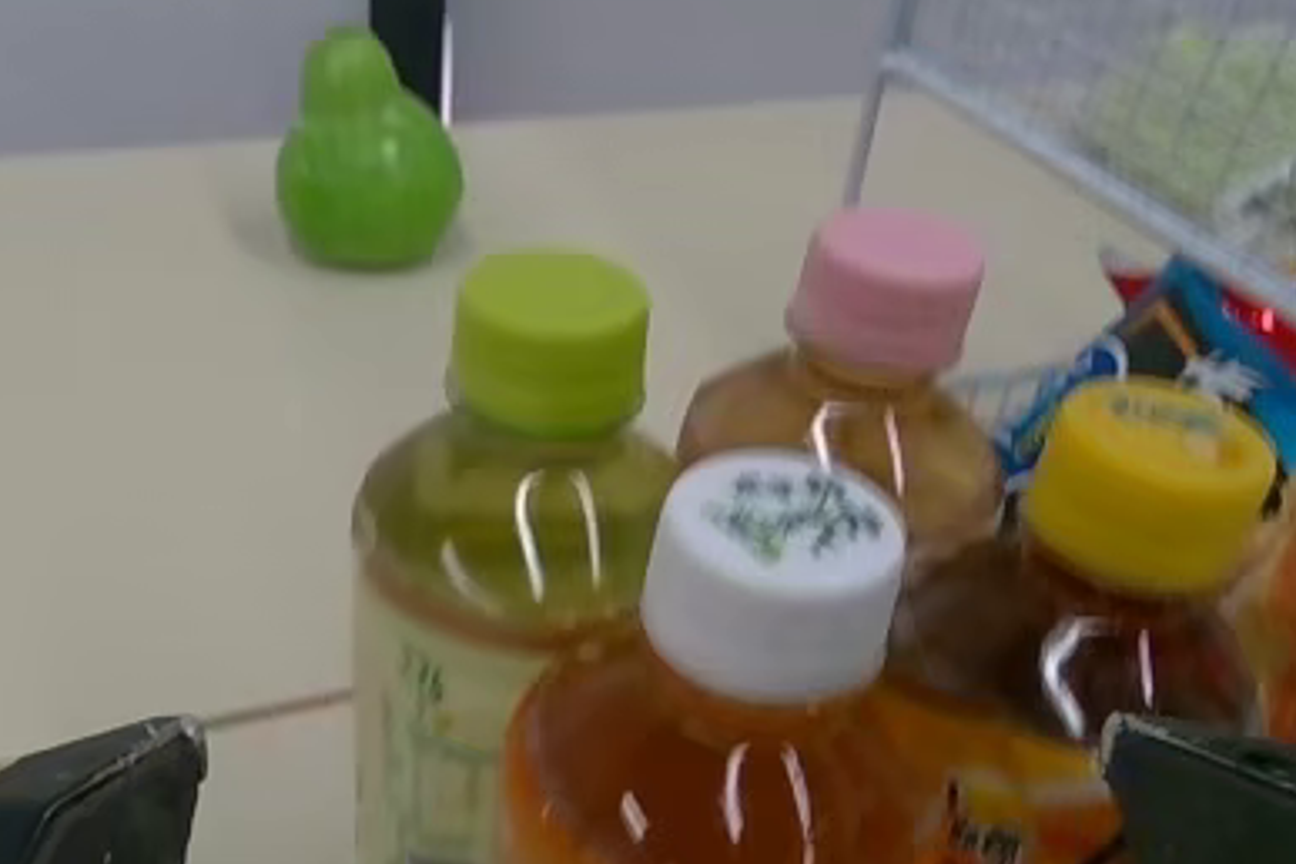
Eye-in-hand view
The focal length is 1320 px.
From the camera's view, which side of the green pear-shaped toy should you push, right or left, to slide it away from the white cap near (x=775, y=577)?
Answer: right
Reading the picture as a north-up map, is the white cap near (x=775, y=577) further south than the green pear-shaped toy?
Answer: yes
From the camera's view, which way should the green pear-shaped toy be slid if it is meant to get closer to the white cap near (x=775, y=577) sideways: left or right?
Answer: right
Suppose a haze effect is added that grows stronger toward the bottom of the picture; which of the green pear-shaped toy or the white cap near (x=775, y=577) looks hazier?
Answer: the white cap
